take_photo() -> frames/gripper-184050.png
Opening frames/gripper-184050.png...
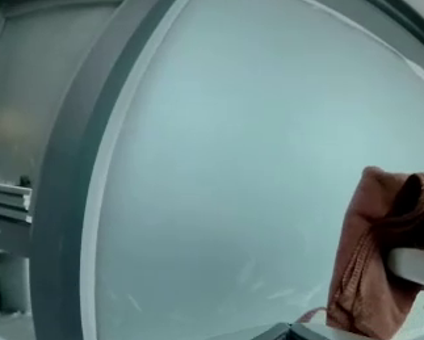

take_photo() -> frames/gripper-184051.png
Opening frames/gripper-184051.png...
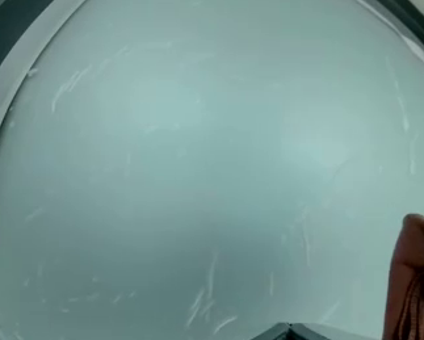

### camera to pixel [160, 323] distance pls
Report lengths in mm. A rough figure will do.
197

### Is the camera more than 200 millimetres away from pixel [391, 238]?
yes

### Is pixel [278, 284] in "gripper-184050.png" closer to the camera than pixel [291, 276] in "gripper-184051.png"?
no

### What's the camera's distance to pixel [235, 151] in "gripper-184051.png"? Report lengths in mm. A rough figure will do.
277

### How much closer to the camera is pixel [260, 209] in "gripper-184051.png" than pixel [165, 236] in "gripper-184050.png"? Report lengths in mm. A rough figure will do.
164

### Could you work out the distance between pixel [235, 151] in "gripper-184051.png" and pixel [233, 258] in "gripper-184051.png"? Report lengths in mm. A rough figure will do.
141

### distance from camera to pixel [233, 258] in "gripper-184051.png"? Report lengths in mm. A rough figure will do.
230

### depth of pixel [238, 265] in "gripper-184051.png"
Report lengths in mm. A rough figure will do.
227

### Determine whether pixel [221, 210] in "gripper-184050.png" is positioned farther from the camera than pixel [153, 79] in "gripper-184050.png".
no

